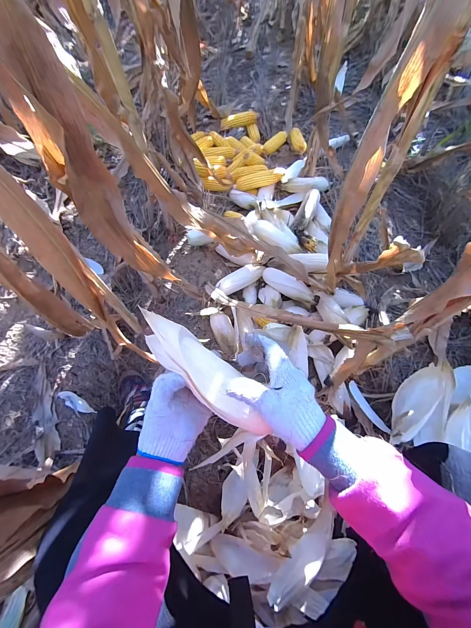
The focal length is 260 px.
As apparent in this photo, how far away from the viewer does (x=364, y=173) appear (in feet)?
1.465

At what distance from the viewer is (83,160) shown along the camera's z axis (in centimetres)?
40.8

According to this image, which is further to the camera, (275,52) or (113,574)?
(275,52)

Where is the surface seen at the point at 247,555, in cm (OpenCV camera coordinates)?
(2.6, 51.0, 54.7)

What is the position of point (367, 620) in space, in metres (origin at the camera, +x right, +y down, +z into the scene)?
(0.168, 0.390, 0.329)

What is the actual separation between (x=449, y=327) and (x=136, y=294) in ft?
3.301

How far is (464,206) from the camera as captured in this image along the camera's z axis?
86.2 cm

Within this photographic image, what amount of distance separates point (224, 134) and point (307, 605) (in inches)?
65.51

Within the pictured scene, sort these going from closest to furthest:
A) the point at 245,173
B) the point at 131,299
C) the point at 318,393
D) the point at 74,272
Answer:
the point at 74,272, the point at 318,393, the point at 131,299, the point at 245,173

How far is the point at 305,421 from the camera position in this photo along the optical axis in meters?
0.290

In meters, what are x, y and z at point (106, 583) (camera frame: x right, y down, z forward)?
(-0.123, 0.257, 0.247)

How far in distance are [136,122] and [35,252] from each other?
545 mm

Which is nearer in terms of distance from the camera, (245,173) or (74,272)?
(74,272)

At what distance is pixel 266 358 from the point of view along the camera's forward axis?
1.091 ft

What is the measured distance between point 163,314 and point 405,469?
30.94 inches

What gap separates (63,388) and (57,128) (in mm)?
689

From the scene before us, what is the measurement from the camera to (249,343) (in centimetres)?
35.5

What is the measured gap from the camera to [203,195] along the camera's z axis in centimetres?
97.4

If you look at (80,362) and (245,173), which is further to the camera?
(245,173)

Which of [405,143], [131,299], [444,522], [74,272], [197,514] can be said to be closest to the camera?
[444,522]

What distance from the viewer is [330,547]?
0.499 meters

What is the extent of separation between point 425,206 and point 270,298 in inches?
30.39

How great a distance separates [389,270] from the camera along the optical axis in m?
0.895
